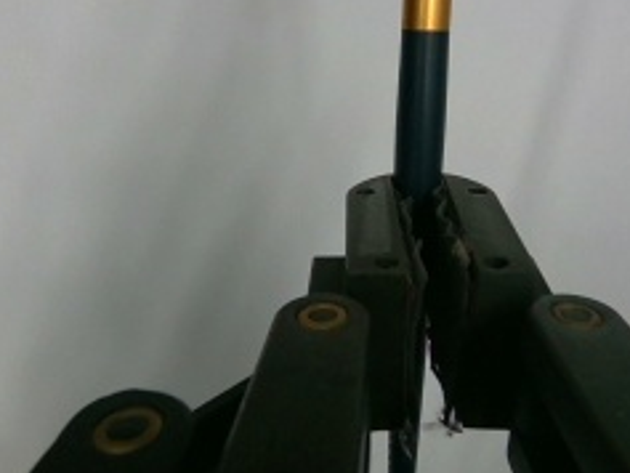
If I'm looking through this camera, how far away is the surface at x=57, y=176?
21cm
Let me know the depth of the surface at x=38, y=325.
21cm
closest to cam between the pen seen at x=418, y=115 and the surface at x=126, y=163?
The pen seen at x=418, y=115
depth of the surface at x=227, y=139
21cm
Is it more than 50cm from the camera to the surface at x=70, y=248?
Nope
